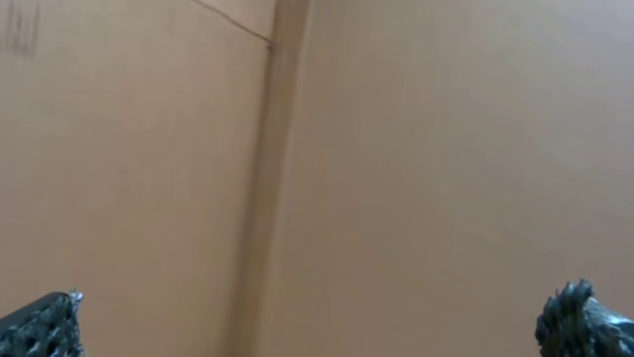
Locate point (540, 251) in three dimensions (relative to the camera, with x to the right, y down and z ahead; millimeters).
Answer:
(330, 107, 687)

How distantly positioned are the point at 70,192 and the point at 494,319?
63.5 cm

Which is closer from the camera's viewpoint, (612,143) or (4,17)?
(4,17)

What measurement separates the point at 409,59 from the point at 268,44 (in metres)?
0.305

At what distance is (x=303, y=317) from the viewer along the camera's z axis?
0.875m

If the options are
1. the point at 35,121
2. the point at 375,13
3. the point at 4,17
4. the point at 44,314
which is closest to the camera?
the point at 44,314

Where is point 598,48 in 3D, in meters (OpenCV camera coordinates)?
(0.400, -0.185, 0.650)

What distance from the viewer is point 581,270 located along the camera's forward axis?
663 mm

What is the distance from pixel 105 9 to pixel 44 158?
0.663 ft

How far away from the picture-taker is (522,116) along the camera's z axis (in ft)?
2.280

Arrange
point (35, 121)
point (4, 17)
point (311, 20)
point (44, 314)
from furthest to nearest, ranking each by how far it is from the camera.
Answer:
1. point (311, 20)
2. point (35, 121)
3. point (4, 17)
4. point (44, 314)

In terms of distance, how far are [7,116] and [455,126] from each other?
0.618 m

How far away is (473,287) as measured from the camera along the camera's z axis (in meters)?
0.731

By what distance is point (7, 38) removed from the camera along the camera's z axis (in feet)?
1.483

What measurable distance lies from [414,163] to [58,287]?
558 millimetres

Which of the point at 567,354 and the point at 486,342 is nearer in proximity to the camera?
the point at 567,354

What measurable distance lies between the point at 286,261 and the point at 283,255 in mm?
12

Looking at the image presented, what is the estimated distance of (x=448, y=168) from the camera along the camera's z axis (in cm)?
74.7

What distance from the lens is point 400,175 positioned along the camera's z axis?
2.570ft

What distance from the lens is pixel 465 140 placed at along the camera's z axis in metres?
0.734

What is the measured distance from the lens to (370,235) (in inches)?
31.90

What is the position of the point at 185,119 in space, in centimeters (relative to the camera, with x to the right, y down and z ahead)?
(-21.4, -9.6, 72.7)
